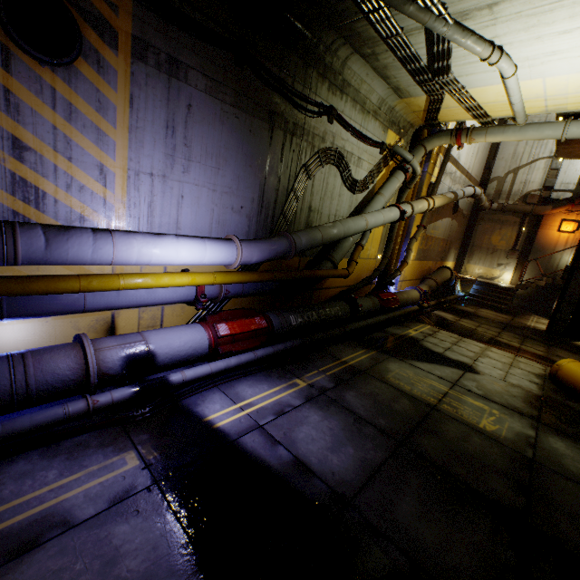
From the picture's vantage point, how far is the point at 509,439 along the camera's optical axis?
492cm

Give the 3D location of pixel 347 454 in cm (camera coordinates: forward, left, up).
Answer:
(398, -79, -226)

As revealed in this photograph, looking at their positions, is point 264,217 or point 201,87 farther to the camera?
point 264,217

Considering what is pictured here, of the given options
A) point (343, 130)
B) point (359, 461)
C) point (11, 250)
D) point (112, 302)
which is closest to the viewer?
point (11, 250)

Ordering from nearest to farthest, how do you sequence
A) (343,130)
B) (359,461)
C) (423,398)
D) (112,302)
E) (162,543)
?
(162,543)
(359,461)
(112,302)
(423,398)
(343,130)

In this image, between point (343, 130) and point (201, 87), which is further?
point (343, 130)

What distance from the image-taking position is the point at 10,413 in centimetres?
370

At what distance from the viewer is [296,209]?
777cm

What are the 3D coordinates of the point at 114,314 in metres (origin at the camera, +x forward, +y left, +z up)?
(5.19, 3.14, -0.43)

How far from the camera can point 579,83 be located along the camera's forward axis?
6.87 meters

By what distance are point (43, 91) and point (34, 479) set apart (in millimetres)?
4648

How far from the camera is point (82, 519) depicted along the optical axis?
2.67 m

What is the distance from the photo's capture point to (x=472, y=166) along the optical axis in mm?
17562

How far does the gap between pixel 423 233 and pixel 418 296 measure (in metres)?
3.81

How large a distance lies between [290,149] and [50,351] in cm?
618

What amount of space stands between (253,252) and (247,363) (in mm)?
2138

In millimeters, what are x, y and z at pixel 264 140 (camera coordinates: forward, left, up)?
(6426, 572, 3303)

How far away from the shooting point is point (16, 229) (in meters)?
3.14

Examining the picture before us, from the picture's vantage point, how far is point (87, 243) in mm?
3576

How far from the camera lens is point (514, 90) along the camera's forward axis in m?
7.12

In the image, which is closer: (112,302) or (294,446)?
(294,446)

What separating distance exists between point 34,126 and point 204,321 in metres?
3.72

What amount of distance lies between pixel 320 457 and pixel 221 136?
5.82m
